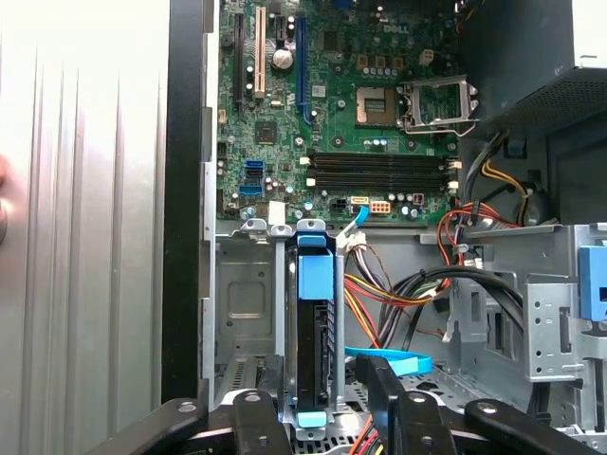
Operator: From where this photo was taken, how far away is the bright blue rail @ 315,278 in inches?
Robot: 8.9 in.
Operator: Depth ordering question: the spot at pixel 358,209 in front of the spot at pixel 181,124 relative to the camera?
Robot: No.
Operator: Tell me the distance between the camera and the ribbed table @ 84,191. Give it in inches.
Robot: 14.6 in.
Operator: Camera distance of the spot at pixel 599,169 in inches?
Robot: 13.5 in.
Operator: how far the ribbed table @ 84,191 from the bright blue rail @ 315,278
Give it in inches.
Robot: 10.8 in.
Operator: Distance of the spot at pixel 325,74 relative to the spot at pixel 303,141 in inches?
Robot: 3.0 in.
